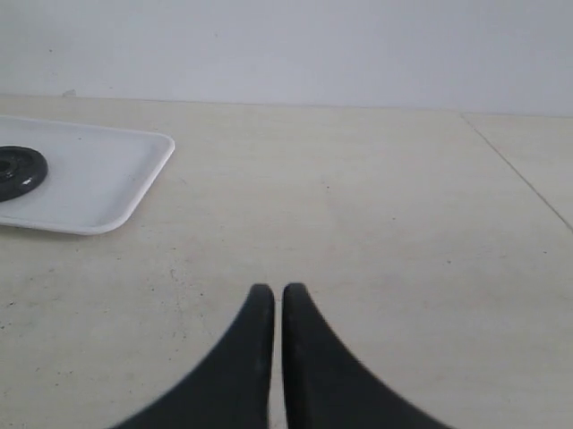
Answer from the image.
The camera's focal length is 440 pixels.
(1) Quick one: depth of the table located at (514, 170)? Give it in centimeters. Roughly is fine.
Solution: Roughly 55 cm from the viewpoint.
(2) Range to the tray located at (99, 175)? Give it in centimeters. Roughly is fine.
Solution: Somewhere near 47 cm.
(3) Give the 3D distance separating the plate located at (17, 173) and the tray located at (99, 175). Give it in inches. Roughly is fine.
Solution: Estimated: 3 in.
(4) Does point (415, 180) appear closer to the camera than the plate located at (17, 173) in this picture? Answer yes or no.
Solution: no
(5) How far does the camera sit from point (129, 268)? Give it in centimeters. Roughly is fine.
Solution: The camera is 36 cm from point (129, 268).
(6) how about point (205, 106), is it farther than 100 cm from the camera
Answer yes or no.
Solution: no
